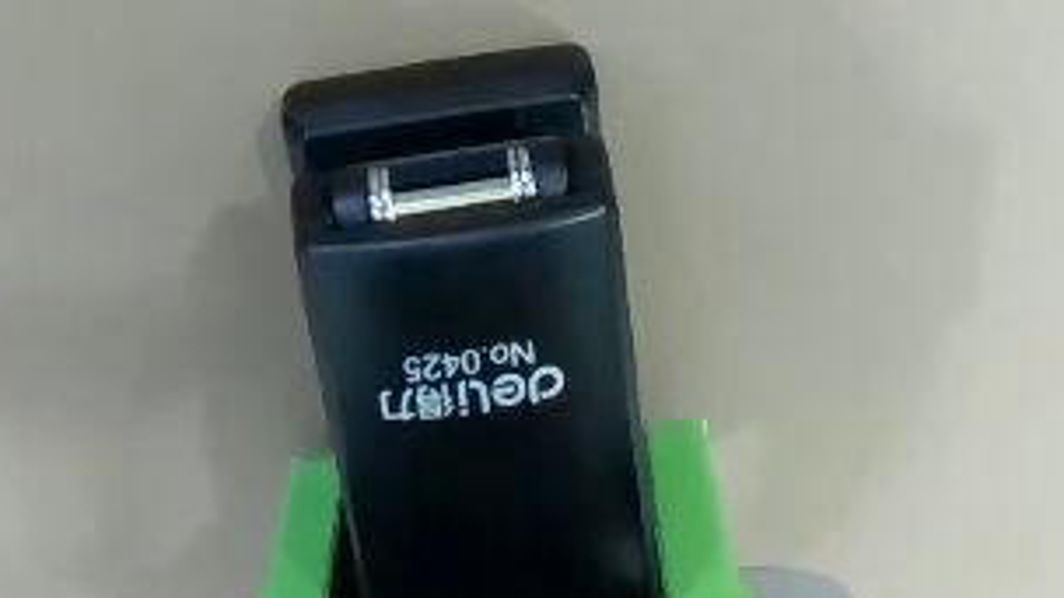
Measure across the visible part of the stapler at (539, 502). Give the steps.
Physical size ≈ 2.8 cm
Endpoints: (351, 530), (652, 486)
Size in the image = √((652 − 351)² + (530 − 486)²) = 304 px
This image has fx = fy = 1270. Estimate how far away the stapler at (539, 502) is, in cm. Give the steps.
Depth = focal length × physical size / size in the image = 1270 × 2.8 / 304 = 11.7 cm
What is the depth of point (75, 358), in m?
0.154
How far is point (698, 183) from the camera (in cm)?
14.5
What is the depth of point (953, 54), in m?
0.138
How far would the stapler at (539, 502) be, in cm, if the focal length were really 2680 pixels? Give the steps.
Depth = focal length × physical size / size in the image = 2680 × 2.8 / 304 = 24.7 cm
